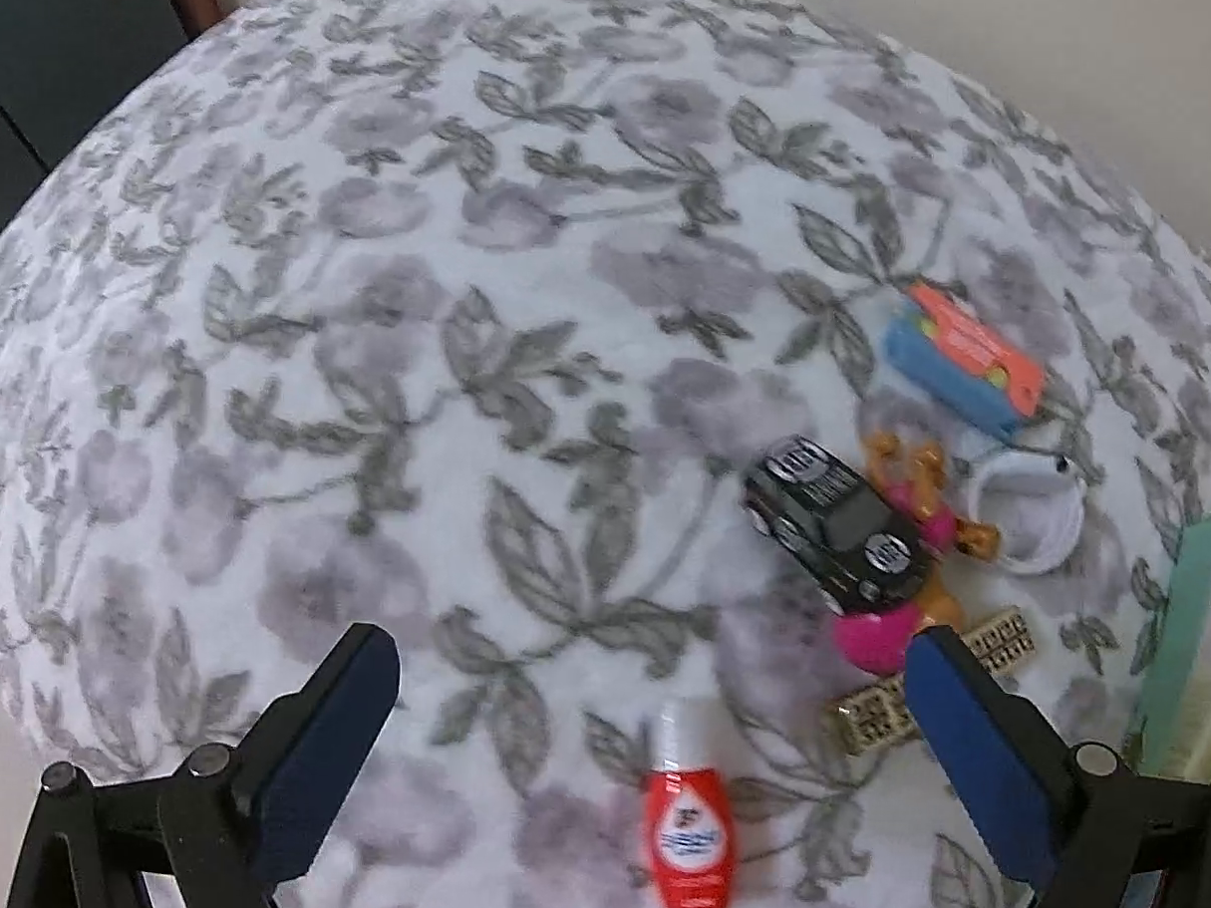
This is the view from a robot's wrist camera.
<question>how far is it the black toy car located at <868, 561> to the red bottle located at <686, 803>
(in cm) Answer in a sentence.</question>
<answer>distance from the black toy car located at <868, 561> to the red bottle located at <686, 803> is roughly 9.2 centimetres</answer>
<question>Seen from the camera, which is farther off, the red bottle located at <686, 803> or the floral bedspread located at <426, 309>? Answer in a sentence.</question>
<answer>Of the two, the red bottle located at <686, 803> and the floral bedspread located at <426, 309>, the farther is the floral bedspread.</answer>
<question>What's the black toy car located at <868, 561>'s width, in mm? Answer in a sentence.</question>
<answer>The black toy car located at <868, 561> has a width of 33 millimetres.</answer>
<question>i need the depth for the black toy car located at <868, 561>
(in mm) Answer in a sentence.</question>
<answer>The black toy car located at <868, 561> sits 170 millimetres from the camera.</answer>
